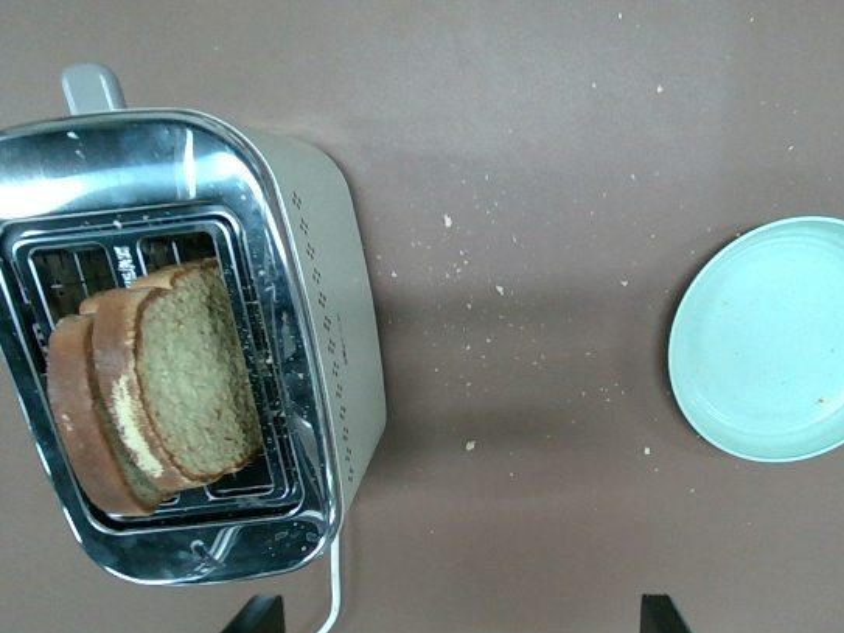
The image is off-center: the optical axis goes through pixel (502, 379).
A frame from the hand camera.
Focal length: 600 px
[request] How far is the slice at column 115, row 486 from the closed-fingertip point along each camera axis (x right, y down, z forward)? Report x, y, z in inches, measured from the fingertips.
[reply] (-6.5, -0.6, 4.2)
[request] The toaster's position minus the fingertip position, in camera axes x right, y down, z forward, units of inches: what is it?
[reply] (-6.6, -5.8, 4.3)
